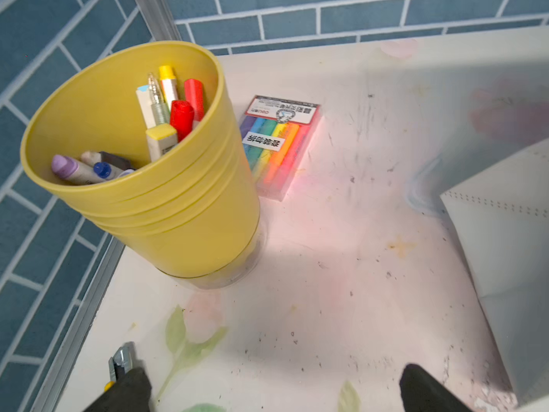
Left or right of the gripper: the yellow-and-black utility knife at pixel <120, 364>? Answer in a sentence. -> Aligning the TCP with the yellow-and-black utility knife at pixel <120, 364> requires a shift to the left.
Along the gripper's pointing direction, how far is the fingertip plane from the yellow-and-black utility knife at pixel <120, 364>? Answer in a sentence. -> Along the tool axis, the yellow-and-black utility knife at pixel <120, 364> sits beyond the tool tip by 9.2 cm.
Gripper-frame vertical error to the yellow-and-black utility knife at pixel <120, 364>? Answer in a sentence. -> The gripper's vertical error to the yellow-and-black utility knife at pixel <120, 364>, expressed in its own frame, is 12.4 cm down.
